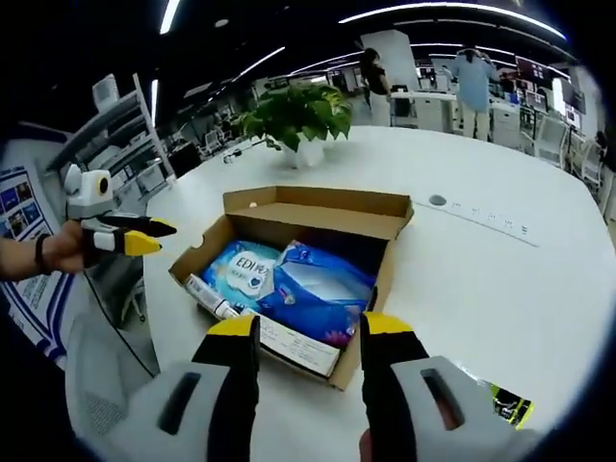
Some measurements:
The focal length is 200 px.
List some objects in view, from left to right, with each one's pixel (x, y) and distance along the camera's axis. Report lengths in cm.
1. white office chair: [212, 141], 464.0 cm
2. blue wet wipes pack: [239, 274], 30.4 cm
3. green potted plant: [295, 120], 53.3 cm
4. blue wet wipes pack: [317, 294], 19.9 cm
5. white carton box: [320, 358], 14.8 cm
6. open cardboard box: [360, 227], 25.5 cm
7. white office chair: [424, 84], 342.8 cm
8. white office chair: [442, 80], 298.0 cm

